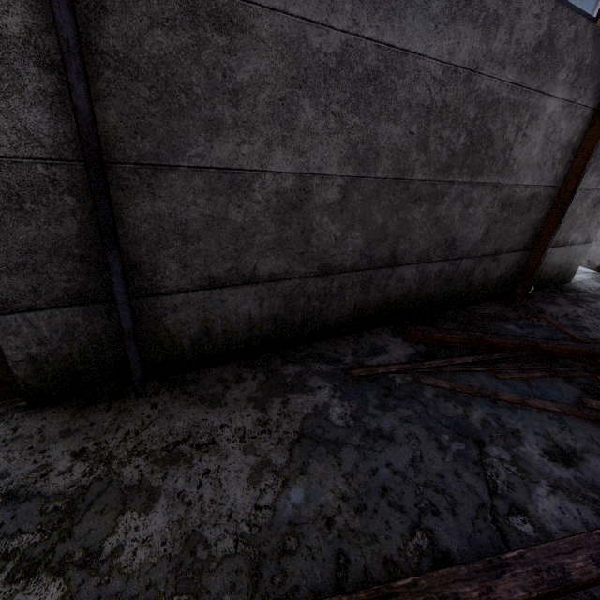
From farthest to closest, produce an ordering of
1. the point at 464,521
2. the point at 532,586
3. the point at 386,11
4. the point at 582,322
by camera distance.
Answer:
the point at 582,322 > the point at 386,11 > the point at 464,521 > the point at 532,586

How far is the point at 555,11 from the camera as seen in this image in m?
4.09

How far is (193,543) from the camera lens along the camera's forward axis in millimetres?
2318

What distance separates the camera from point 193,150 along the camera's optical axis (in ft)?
9.41

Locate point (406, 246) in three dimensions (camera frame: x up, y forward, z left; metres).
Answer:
(0.86, 4.80, -1.70)

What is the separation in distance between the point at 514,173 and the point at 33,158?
660 cm

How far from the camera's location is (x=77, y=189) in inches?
102

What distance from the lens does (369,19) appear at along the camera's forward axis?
10.1ft

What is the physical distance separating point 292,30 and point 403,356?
4.26 metres

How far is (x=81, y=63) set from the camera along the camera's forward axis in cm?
211

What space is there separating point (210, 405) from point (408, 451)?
2.26 m

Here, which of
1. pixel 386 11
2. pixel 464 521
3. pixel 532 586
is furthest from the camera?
pixel 386 11

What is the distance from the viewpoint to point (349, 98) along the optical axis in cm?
333

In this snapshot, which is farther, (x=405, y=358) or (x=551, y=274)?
(x=551, y=274)

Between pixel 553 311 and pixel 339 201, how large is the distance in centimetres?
608

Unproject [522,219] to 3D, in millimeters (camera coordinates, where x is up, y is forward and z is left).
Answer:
(1601, 5992, -4447)

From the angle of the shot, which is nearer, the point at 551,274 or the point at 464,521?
the point at 464,521

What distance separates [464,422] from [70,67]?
16.4ft

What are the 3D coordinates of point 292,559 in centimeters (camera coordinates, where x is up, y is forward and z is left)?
(-197, 229, 5)

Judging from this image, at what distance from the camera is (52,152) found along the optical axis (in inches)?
95.4

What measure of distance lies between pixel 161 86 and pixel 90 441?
11.1 feet

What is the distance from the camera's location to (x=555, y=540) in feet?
7.73

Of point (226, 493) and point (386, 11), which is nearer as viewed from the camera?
point (226, 493)
